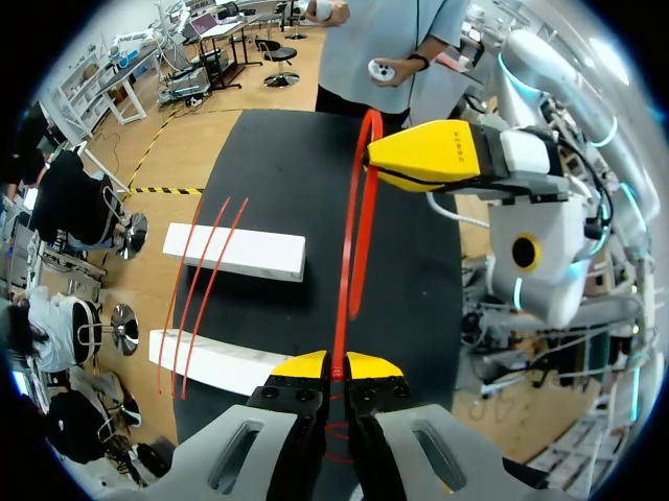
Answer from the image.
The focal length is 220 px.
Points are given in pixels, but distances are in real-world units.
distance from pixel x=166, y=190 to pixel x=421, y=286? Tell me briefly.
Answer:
About 1.81 m, straight-line.
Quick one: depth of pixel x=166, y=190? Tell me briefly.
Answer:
Close to 1.27 m.
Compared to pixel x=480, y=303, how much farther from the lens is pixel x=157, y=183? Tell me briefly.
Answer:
Just about 0.26 m.
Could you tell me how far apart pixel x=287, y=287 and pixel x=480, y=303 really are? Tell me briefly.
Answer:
It comes to 1.05 m.
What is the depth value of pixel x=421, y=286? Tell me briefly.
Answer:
Around 0.49 m.
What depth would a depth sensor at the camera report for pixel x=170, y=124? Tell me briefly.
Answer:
Somewhere near 1.44 m.
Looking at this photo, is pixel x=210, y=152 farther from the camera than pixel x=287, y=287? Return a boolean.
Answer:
True
